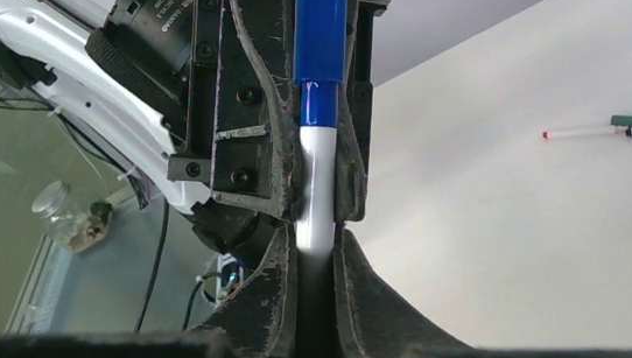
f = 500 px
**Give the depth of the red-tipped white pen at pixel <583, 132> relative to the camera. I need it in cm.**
From the lens, the red-tipped white pen at pixel <583, 132> is about 53.7 cm away.

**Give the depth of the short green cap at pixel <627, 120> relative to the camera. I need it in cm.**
From the lens, the short green cap at pixel <627, 120> is about 51.2 cm away.

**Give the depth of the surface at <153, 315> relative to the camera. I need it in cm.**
From the lens, the surface at <153, 315> is about 70.2 cm away.

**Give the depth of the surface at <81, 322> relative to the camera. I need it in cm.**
From the lens, the surface at <81, 322> is about 77.7 cm away.

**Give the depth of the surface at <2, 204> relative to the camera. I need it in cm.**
From the lens, the surface at <2, 204> is about 147.1 cm away.

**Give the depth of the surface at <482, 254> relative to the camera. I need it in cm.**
From the lens, the surface at <482, 254> is about 50.7 cm away.

